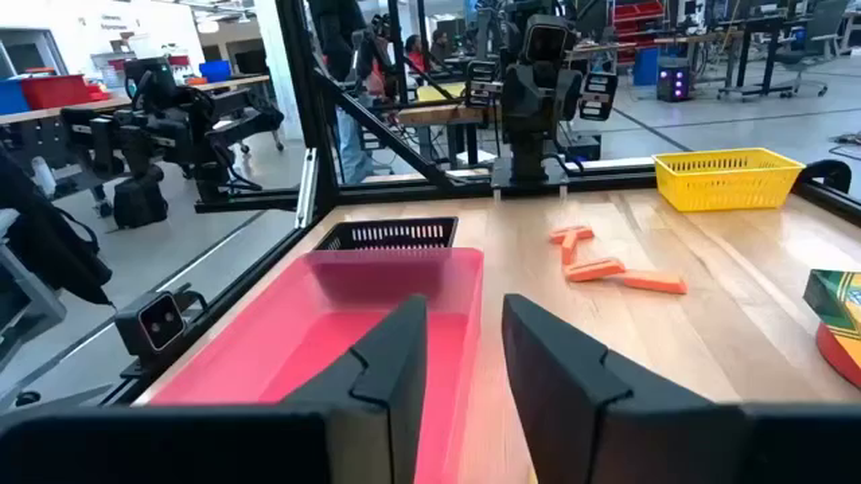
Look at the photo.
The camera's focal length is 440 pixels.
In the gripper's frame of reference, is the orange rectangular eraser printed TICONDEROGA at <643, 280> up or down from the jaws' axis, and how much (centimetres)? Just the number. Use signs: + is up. -13.4
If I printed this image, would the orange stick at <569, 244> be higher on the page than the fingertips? Yes
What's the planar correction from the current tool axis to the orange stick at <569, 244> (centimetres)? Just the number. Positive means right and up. [15.5, -13.1]
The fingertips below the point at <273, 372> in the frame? No
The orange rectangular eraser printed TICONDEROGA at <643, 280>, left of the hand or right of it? right
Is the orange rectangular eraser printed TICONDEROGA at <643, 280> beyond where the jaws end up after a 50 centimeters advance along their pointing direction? No
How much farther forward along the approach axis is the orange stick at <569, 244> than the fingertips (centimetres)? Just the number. 38.6
